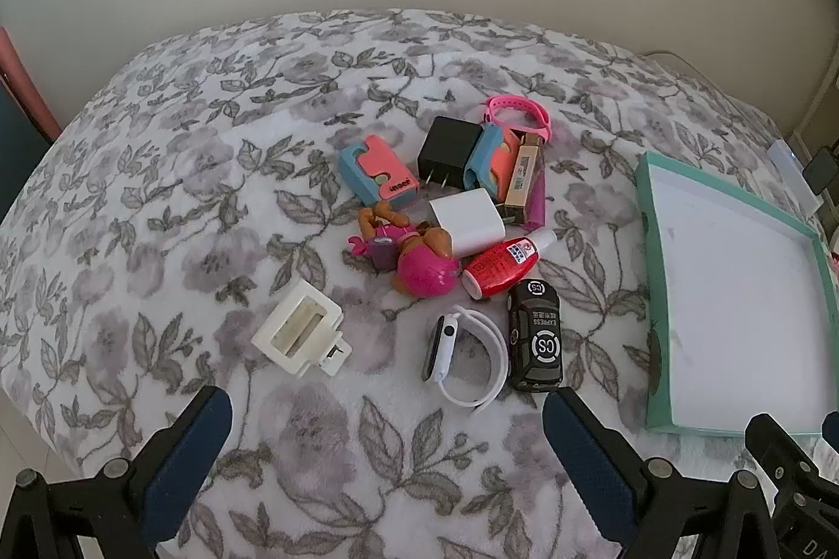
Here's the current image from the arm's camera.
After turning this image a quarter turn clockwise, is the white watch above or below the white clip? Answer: Below
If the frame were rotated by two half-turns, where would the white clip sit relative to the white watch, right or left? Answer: Left
